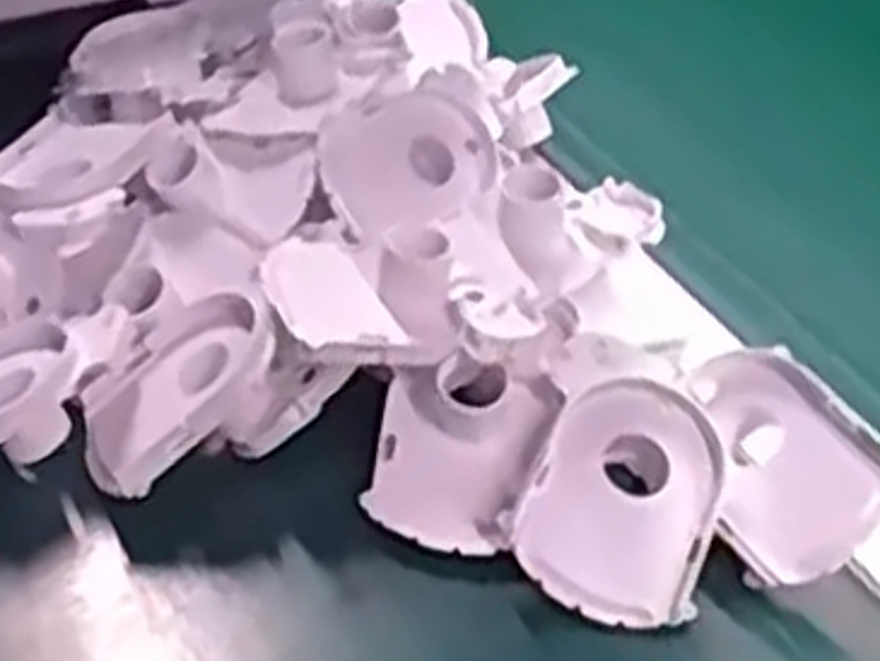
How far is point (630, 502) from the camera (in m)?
0.53
